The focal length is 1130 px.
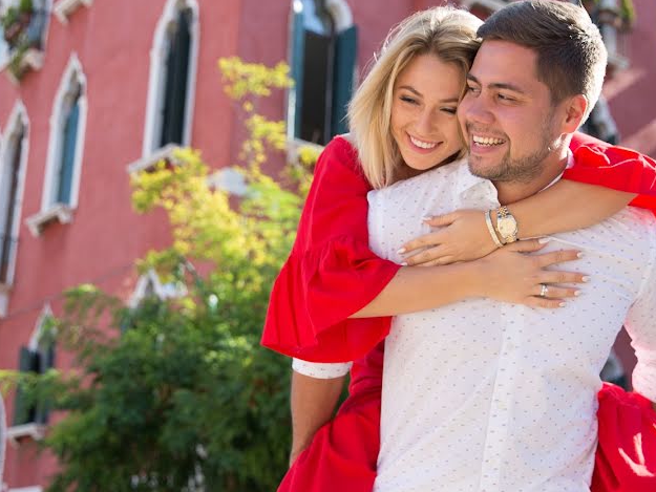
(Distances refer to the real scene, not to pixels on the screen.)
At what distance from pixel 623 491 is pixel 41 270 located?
11.9 m

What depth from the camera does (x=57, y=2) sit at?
572 inches

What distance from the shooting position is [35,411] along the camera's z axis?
12.9 m

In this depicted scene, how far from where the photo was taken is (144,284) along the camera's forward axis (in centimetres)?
1074

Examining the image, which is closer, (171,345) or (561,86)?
(561,86)

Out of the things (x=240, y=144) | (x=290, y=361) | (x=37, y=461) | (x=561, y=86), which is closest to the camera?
(x=561, y=86)

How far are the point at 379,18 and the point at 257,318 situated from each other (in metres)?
5.14

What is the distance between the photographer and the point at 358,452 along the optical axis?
86.7 inches

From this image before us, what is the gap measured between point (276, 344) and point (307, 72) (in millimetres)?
8866

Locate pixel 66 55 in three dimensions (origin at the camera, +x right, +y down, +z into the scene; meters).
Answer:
(-3.22, -2.35, 13.81)

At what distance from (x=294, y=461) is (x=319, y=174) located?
589 mm

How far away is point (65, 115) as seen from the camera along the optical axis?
13707 millimetres

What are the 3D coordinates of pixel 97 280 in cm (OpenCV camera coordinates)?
(-244, 37, 1189)

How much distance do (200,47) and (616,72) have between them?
18.6 ft

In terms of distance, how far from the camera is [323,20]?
442 inches

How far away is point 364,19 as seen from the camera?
11.4 meters

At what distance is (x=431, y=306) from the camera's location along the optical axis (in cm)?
212

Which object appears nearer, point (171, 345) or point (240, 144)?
point (171, 345)

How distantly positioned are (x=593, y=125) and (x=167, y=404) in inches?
315

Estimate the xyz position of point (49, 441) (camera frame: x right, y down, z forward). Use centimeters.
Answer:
(-185, 130, 752)

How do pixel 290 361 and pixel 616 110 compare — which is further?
pixel 616 110

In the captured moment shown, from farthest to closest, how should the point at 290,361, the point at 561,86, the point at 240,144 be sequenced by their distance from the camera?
the point at 240,144 > the point at 290,361 > the point at 561,86

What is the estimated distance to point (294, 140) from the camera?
992cm
